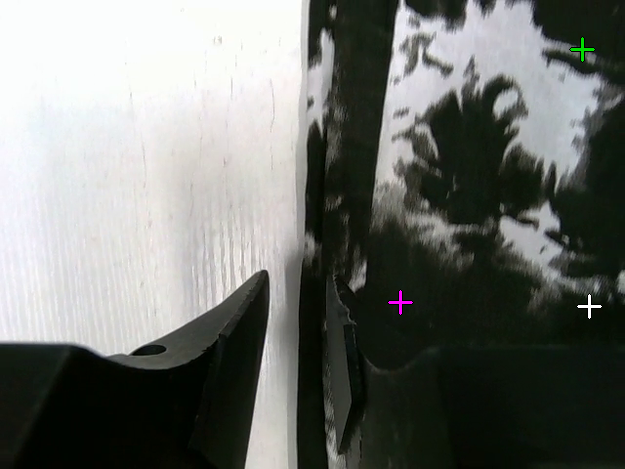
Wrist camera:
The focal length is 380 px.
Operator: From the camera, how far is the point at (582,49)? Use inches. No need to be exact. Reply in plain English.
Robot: Measured from the camera, the point at (582,49) is 6 inches away.
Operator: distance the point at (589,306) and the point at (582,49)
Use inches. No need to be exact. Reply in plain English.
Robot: The point at (589,306) and the point at (582,49) sit about 4 inches from each other.
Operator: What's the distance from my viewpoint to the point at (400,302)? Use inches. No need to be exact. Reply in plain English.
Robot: In this image, the depth of the point at (400,302) is roughly 6 inches.
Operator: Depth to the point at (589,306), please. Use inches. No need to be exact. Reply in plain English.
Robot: The picture puts the point at (589,306) at a depth of 6 inches.
